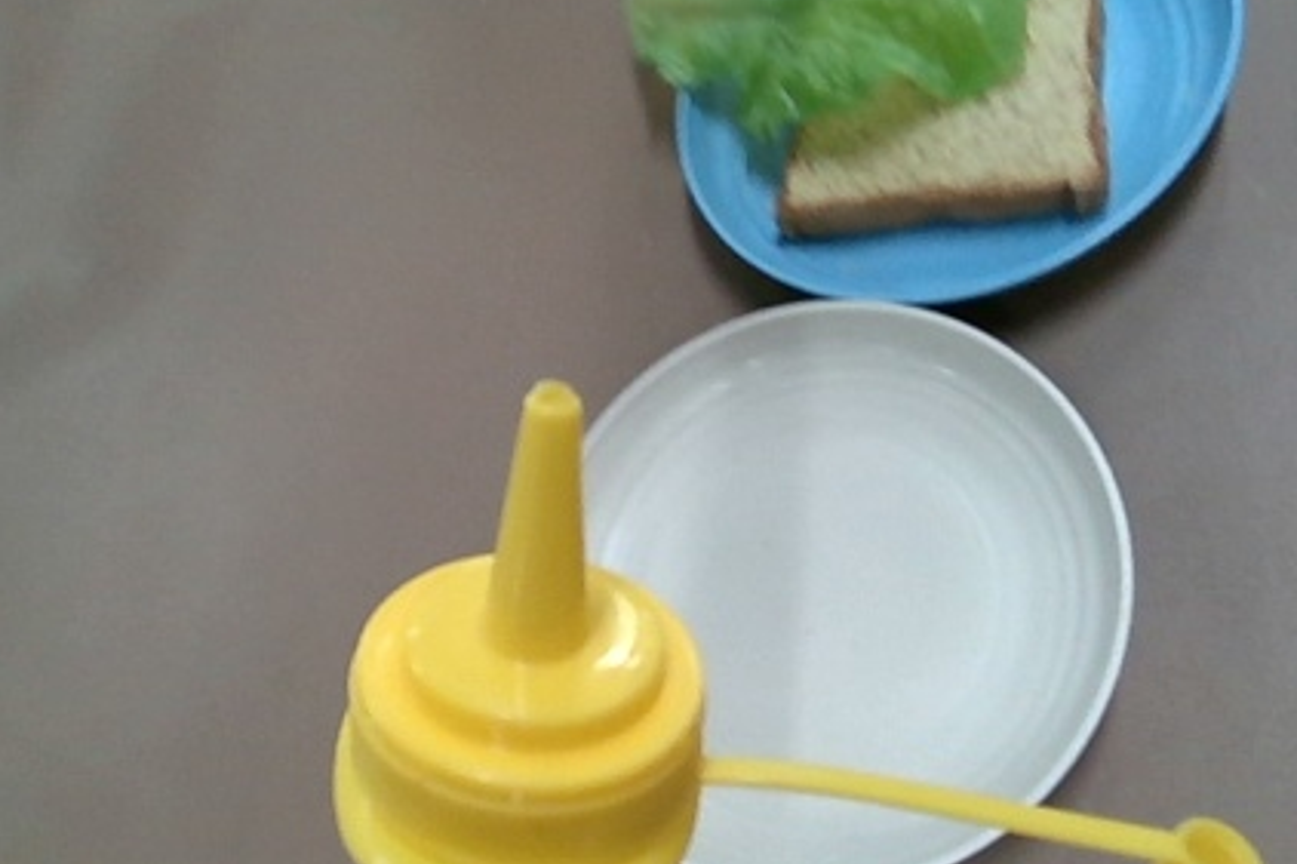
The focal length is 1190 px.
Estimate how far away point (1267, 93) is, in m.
0.40
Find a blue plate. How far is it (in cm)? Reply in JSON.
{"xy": [1175, 1], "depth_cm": 41.6}
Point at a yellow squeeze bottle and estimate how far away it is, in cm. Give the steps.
Pixel: (517, 739)
Opposite edges: (338, 799), (697, 812)
Size in the image = sqrt((697 - 338)^2 + (812 - 799)^2) = 359 px
Actual size ≈ 4.1 cm
Distance from the camera = focal length * actual size / size in the image = 1190 * 4.1 / 359 = 13.6 cm
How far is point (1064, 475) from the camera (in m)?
0.37
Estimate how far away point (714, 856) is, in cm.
37.2
